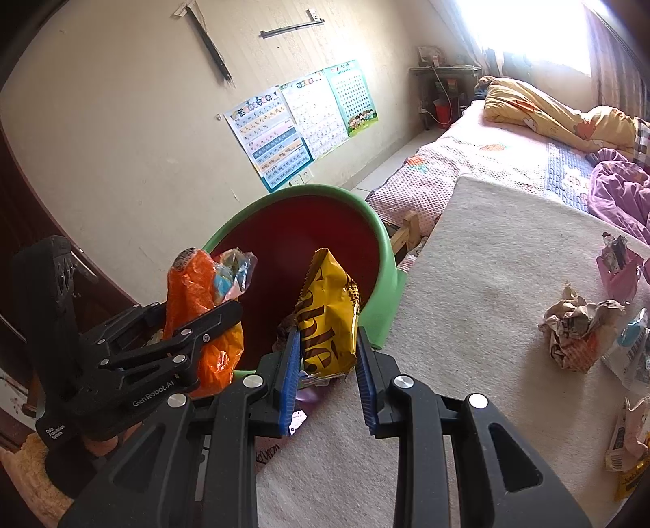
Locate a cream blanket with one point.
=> <466, 325>
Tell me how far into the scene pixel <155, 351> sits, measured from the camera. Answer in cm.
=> roughly 10.9 centimeters
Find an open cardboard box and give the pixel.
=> no open cardboard box in view
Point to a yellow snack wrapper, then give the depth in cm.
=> <329, 317>, 11.0 centimeters
